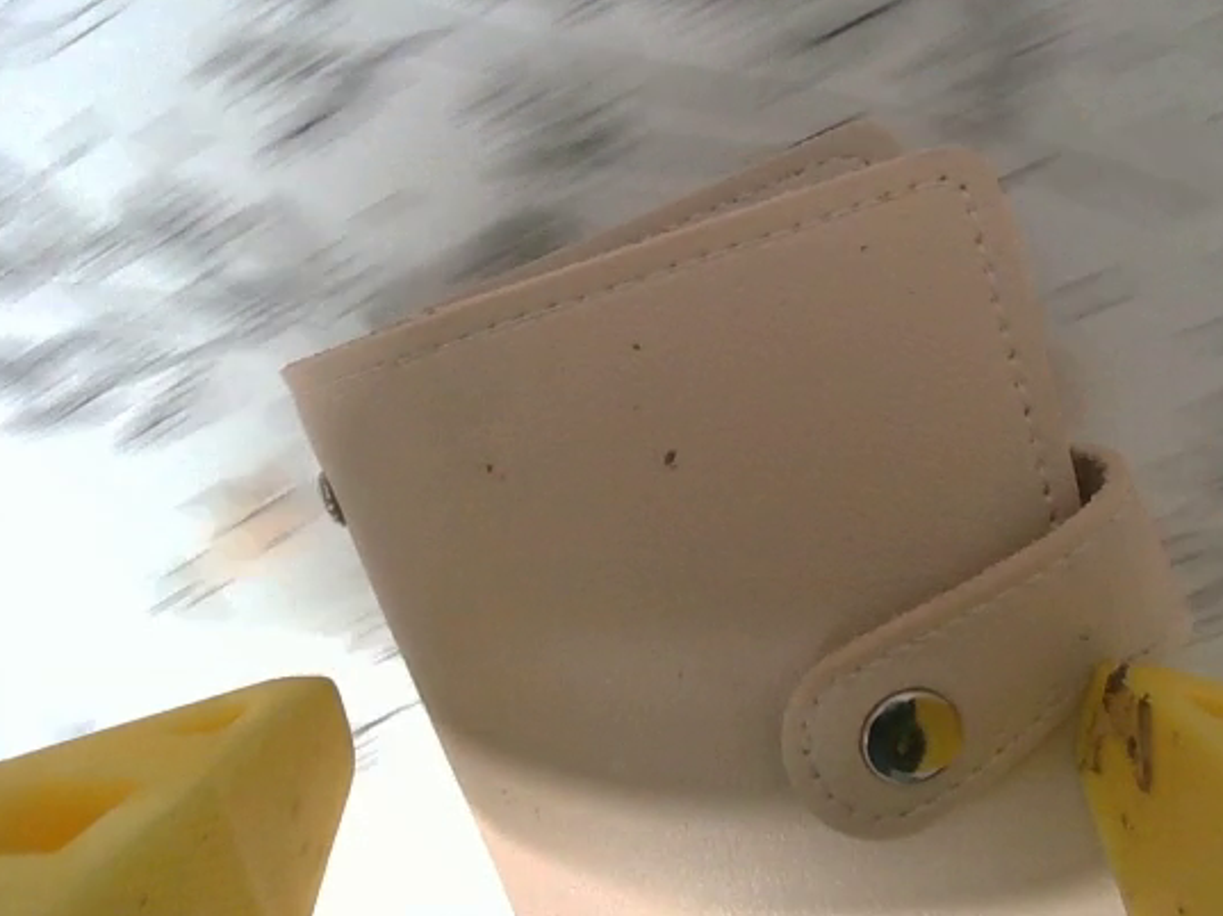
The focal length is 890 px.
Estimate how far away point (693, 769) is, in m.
0.097
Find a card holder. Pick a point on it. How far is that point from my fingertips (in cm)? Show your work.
Where the fingertips would meet: at (714, 714), depth: about 9.3 cm
Card holder: at (698, 491), depth: about 8.9 cm
Ahead = object depth - fingertip depth = 8.9 - 9.3 = -0.4 cm
Right of the fingertips: about -0.2 cm
Down from the fingertips: about -2.4 cm
Total distance = sqrt(ahead^2 + right^2 + down^2) = sqrt((-0.4)^2 + (-0.2)^2 + (-2.4)^2) = 2.4 cm
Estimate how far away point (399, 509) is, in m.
0.097
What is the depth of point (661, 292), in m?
0.089
